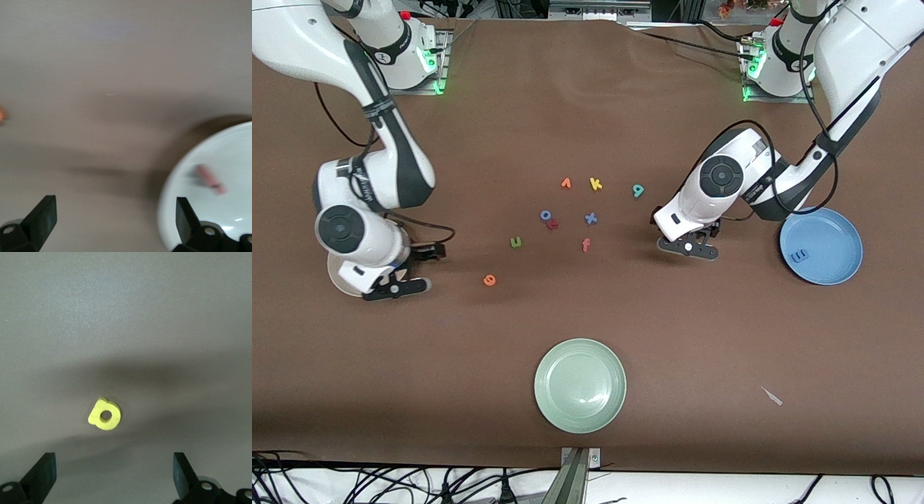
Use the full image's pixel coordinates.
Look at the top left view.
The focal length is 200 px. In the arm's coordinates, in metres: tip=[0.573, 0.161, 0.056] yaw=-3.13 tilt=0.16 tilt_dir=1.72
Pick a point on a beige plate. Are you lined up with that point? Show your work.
Beige plate: pixel (245, 157)
Spot straight below the gripper: (119, 166)
Offset right in the image ≈ 0.139 m
Offset up in the image ≈ 0.007 m
Image right, in the arm's axes = (cos(yaw), sin(yaw)) = (cos(-3.13), sin(-3.13)) = (-1.000, -0.012)
Image up, in the arm's axes = (-sin(yaw), cos(yaw)) = (0.012, -1.000)
Move = offset right · image right + offset up · image up = 0.139 · (-1.000, -0.012) + 0.007 · (0.012, -1.000) = (-0.139, -0.009) m
New position = tip + move = (0.573, 0.161) + (-0.139, -0.009) = (0.434, 0.152) m
Distance to move = √((-0.139)² + (-0.009)²) = 0.139 m
Lined up (within 0.02 m)? 0.139 ≥ 0.02, so no
